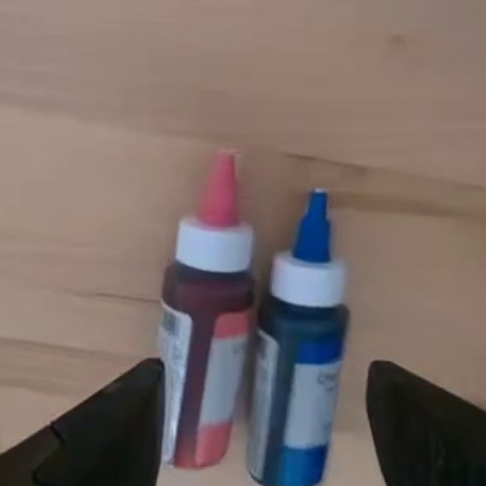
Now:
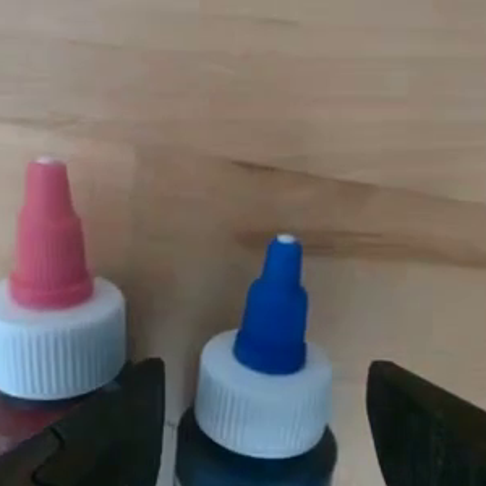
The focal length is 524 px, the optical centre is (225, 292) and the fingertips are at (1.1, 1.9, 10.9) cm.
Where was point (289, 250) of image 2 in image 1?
[321, 198]
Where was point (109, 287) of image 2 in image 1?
[244, 221]
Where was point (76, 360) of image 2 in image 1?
[230, 254]
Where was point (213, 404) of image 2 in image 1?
[279, 279]
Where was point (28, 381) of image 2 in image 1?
[201, 259]
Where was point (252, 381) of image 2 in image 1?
[301, 266]
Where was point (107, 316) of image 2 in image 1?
[245, 234]
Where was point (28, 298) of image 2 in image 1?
[210, 220]
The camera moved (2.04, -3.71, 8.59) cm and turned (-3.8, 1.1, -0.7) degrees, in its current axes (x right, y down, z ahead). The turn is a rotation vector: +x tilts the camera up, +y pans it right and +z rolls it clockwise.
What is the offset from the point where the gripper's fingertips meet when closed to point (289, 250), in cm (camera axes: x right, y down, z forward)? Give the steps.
In image 1: (321, 198)
Lens distortion: small
Corrected for the turn = (321, 198) rotated by (3.8, -1.1, 0.7) degrees = (313, 163)
Disparity in y = 163 − 250 = -87 px
Pixels from centre = 163 − 292 = -129 px
Depth = (focal length × move down − pixels from centre × move ahead) / disparity = (524 × (-3.71) − (-129) × 8.59) / (-87) = (-1944.04 − (-1108.11)) / (-87) = -835.93 / (-87) = 9.6 cm
Right of the camera = (x − centre x) × depth / focal length = (289 − 225) × 9.6 / 524 = 1.2 cm
Down from the camera = (y − centre y) × depth / focal length = (250 − 292) × 9.6 / 524 = -0.8 cm
Offset = (right, down, depth) − fingertips = (1.2, -0.8, 9.6) − (1.1, 1.9, 10.9) = (0.1, -2.7, -1.3) cm
Would closing now pinch that exact spot? no
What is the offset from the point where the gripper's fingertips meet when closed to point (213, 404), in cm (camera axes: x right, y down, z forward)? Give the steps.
In image 1: (279, 279)
Lens distortion: small
Corrected for the turn = (279, 279) rotated by (3.8, -1.1, 0.7) degrees = (269, 245)
Disparity in y = 245 − 404 = -159 px
Pixels from centre = 245 − 292 = -47 px
Depth = (focal length × move down − pixels from centre × move ahead) / disparity = (524 × (-3.71) − (-47) × 8.59) / (-159) = (-1944.04 − (-403.73)) / (-159) = -1540.31 / (-159) = 9.7 cm
Right of the camera = (x − centre x) × depth / focal length = (213 − 225) × 9.7 / 524 = -0.2 cm
Down from the camera = (y − centre y) × depth / focal length = (404 − 292) × 9.7 / 524 = 2.1 cm
Offset = (right, down, depth) − fingertips = (-0.2, 2.1, 9.7) − (1.1, 1.9, 10.9) = (-1.3, 0.2, -1.2) cm
Would closing now pinch that exact spot? yes
